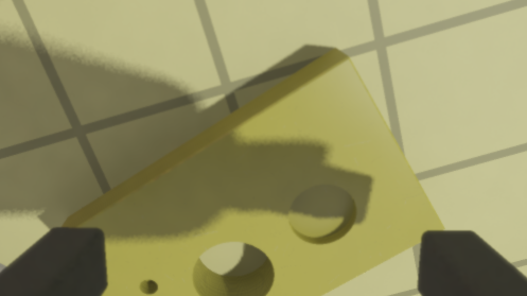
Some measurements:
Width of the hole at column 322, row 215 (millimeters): 21 millimeters
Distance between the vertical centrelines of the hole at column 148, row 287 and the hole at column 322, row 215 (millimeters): 60 millimeters
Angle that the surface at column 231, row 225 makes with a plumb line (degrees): 90 degrees
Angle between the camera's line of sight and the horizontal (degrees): 67 degrees
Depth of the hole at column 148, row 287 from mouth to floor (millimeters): 6 millimeters
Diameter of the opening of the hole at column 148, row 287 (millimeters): 6 millimeters
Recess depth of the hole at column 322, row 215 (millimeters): 4 millimeters
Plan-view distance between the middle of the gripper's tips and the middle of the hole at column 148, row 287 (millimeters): 45 millimeters
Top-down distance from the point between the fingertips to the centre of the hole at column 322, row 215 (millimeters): 21 millimeters
